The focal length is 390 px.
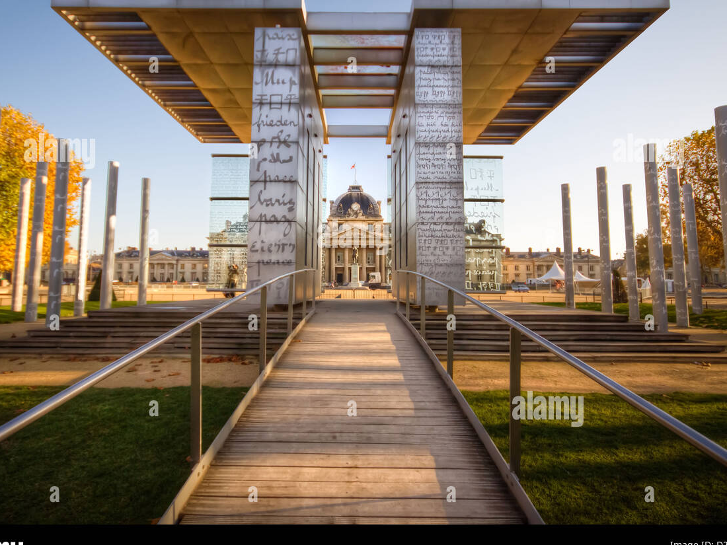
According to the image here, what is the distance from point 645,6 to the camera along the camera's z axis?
963cm

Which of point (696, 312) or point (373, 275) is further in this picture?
point (373, 275)

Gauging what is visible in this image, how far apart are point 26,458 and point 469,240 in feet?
57.1

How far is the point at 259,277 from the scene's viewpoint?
10023 millimetres

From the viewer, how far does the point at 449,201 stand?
10321mm

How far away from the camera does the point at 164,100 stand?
15374mm

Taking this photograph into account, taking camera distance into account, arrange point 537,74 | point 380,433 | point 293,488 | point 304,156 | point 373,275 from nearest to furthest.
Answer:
1. point 293,488
2. point 380,433
3. point 304,156
4. point 537,74
5. point 373,275

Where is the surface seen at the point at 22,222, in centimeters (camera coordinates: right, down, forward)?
(-1261, -185, 1394)

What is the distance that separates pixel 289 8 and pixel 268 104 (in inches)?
91.5

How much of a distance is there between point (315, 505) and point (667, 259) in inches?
1726

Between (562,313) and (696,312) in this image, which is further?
(696,312)

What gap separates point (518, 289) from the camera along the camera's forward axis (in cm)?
6147

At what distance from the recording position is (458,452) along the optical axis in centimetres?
347

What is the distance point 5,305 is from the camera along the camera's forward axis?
60.0ft

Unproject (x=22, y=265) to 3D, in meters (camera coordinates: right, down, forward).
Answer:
(-13.10, -0.28, 14.53)

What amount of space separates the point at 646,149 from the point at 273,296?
38.4 feet

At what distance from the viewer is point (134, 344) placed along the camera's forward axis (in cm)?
788

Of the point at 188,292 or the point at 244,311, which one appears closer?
the point at 244,311

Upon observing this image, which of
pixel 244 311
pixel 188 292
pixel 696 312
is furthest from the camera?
pixel 188 292

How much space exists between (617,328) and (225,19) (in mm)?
12343

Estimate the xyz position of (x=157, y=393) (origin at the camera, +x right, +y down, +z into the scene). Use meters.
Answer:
(-3.00, 1.76, 5.59)

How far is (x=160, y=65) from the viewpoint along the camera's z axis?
12829 millimetres
